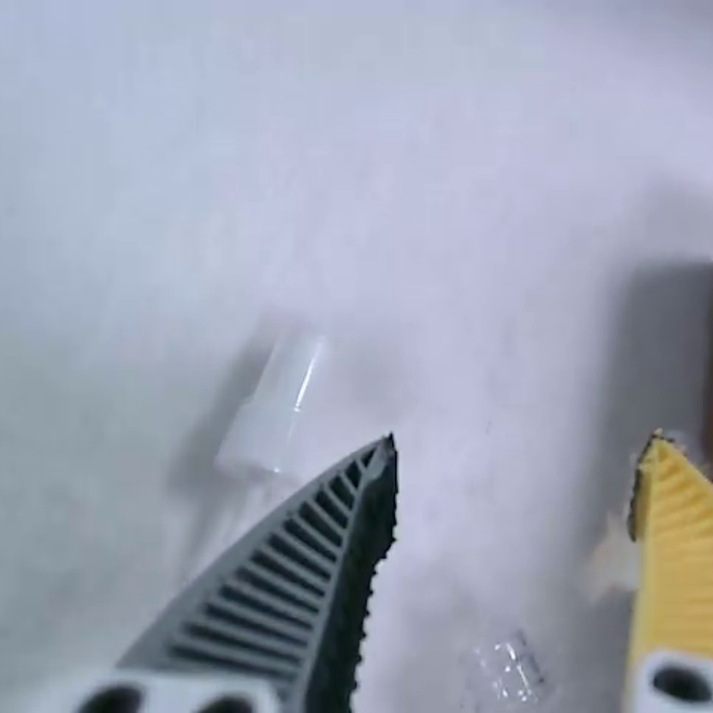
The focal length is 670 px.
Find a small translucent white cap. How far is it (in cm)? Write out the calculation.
Location: (257, 446)
Endpoints: (251, 477), (293, 333)
Apparent size = √((293 - 251)² + (477 - 333)²) = 150 px
Actual size ≈ 4.4 cm
Distance = focal length × actual size / apparent size = 670 × 4.4 / 150 = 19.7 cm
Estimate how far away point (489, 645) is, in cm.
18.2
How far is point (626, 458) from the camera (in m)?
0.211
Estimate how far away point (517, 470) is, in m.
0.201
